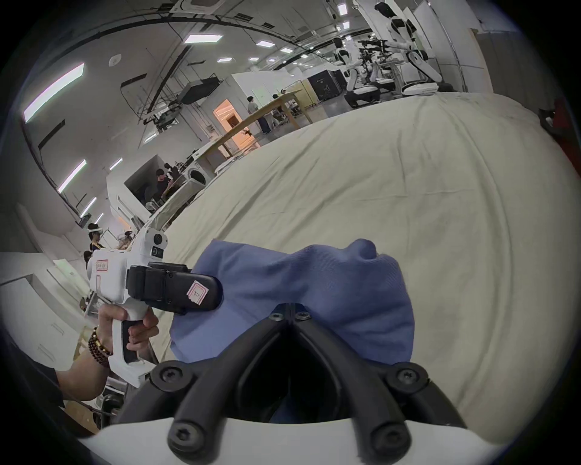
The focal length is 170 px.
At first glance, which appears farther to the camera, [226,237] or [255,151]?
[255,151]

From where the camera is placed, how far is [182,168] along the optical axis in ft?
8.386

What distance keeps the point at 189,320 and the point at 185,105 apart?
893.8cm

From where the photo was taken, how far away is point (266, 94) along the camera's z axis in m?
5.778

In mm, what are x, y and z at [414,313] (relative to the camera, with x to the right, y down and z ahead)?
(99, 65, 104)

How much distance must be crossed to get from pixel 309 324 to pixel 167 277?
6.04 inches

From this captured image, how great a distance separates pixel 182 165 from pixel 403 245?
3.304 m

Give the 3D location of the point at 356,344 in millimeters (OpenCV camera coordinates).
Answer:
(45, 76, 95)

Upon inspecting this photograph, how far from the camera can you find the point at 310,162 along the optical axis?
41.1cm

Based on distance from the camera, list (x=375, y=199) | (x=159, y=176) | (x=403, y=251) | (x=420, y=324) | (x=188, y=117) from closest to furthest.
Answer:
(x=420, y=324) < (x=403, y=251) < (x=375, y=199) < (x=159, y=176) < (x=188, y=117)

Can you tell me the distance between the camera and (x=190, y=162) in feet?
7.954

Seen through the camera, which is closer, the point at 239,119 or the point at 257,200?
the point at 257,200

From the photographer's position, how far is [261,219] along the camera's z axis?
1.078ft

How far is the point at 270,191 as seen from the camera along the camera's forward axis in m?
0.406

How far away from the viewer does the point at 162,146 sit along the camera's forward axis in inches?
209.75

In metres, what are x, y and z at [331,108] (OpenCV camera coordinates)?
(1.216, -3.710, 4.161)

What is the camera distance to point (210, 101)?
551.6 centimetres

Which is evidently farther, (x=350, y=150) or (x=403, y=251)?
(x=350, y=150)

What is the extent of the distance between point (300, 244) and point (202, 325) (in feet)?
0.503

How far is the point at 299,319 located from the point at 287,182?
348mm

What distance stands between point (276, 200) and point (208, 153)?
2429 millimetres

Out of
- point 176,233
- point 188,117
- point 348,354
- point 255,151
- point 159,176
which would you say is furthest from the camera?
point 188,117

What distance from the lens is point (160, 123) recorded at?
4923mm
